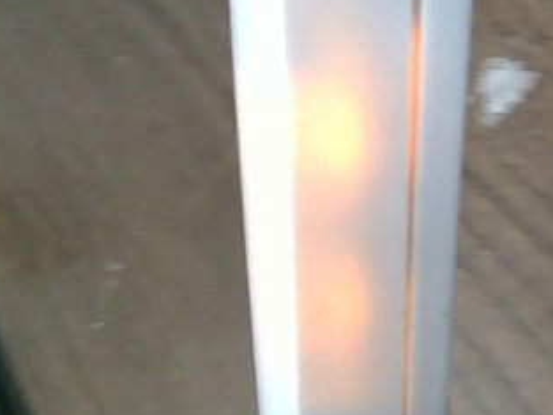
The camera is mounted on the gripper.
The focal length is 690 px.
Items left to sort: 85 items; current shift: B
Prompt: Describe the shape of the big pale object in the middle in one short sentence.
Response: It is a long, straight-sided strip.

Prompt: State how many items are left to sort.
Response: 85 items

Prompt: Find which of the spot located at (347,198) and pixel (507,52) lies farther from the camera.
Response: Pixel (507,52).

Prompt: Given pixel (46,25) and pixel (313,37), return the one closer to the camera.
Response: Pixel (313,37).

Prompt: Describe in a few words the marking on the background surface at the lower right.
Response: faint dark diagonal stripes

Prompt: Find the real distance, not the image one, between pixel (476,32) and the spot located at (347,198). I need it in cm.
Response: Approx. 16.7 cm.

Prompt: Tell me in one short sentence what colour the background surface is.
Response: The background surface is brown.

